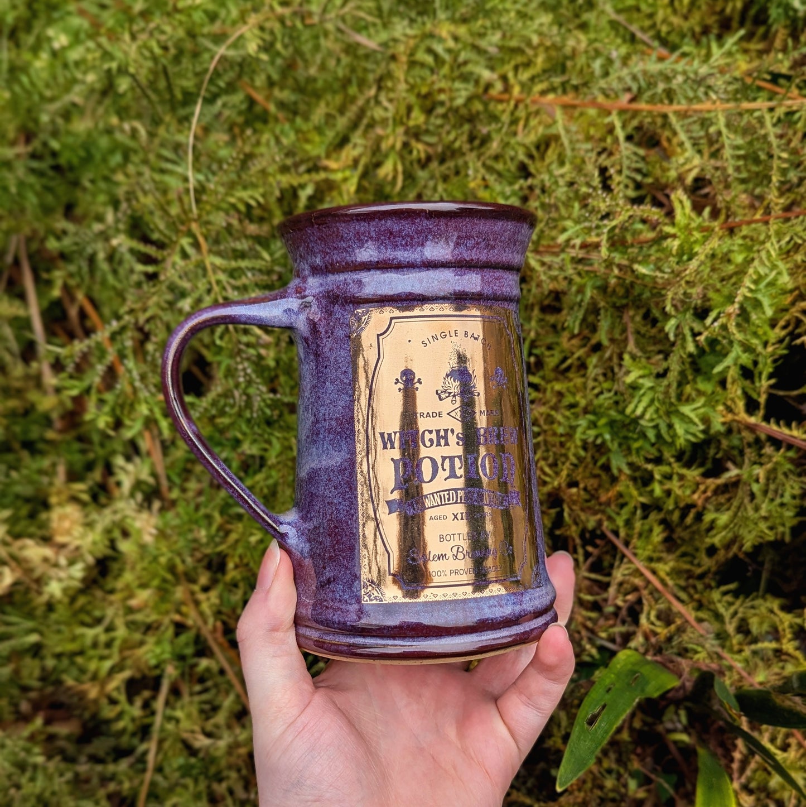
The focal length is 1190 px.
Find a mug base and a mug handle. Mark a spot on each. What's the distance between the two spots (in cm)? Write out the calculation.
Mug base: pixel (423, 644), depth ≈ 37.7 cm
Mug handle: pixel (184, 419), depth ≈ 40.4 cm
Gap in the image plane ≈ 10.7 cm
Depth gap = 40.4 - 37.7 = 2.7 cm
Distance = √(gap in the image plane² + depth gap²) = √(10.7² + 2.7²) = 11.0 cm
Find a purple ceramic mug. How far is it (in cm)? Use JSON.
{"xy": [401, 431], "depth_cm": 37.7}
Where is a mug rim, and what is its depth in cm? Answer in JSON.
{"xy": [408, 211], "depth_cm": 37.3}
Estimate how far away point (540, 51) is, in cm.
47.2
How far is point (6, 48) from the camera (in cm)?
52.4
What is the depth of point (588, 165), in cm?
45.6
